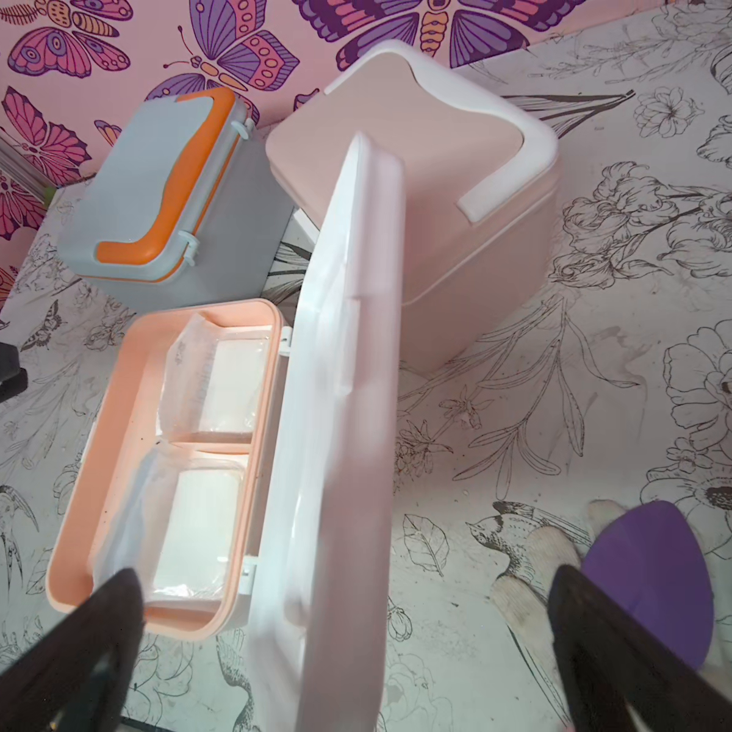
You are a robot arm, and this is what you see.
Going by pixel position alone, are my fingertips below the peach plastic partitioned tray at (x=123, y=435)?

Yes.

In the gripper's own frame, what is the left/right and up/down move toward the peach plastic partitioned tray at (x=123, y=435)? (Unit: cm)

Left by 19.0 cm, then down by 12.5 cm.

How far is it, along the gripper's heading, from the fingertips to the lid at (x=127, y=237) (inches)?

12.8 in.

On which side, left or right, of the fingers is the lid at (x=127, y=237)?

Left.

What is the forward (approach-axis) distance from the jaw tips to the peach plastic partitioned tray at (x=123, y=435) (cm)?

22.5 cm.

